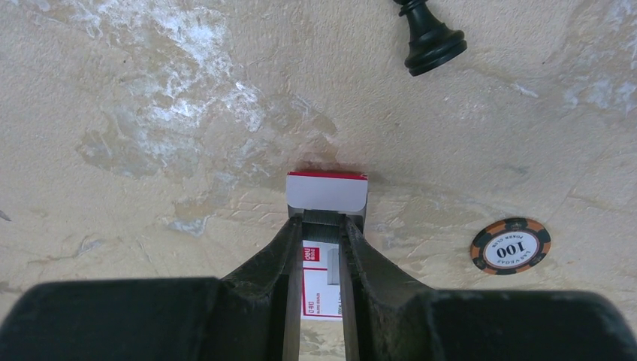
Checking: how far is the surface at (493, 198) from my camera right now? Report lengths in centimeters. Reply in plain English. Measured from the camera, the surface at (493, 198) is 15.9 centimeters away.
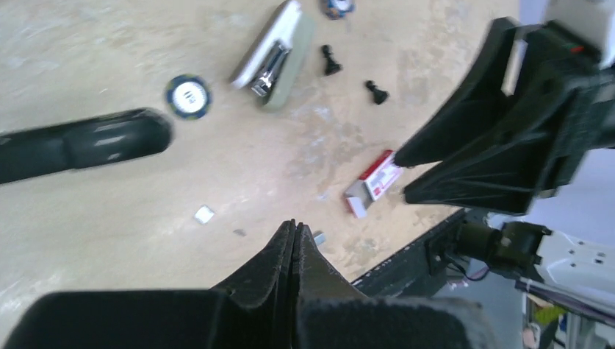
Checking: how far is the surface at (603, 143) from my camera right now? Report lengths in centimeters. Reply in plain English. Measured from the camera, the surface at (603, 143) is 18.5 centimeters away.
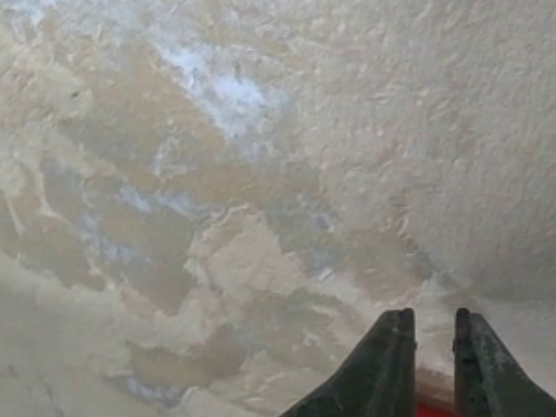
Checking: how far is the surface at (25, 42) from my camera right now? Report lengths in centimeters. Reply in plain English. Measured from the camera, the surface at (25, 42) is 16.5 centimeters away.
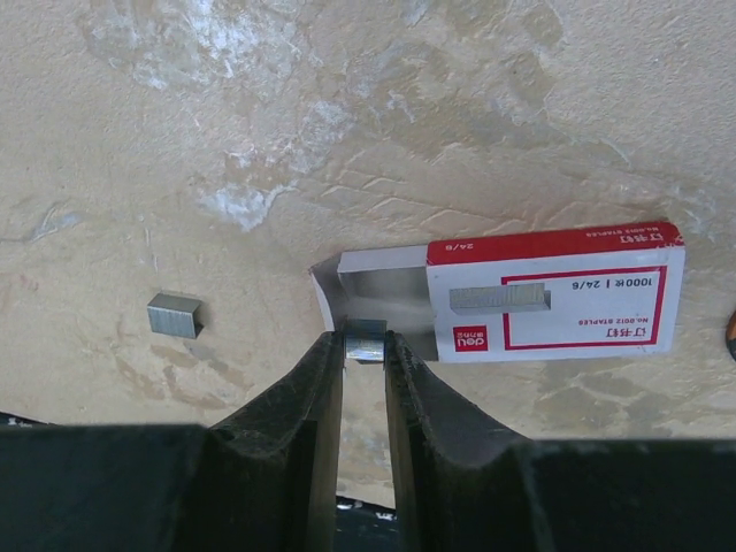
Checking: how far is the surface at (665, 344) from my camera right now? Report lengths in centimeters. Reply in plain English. Measured from the camera, the surface at (665, 344) is 14.4 centimeters away.
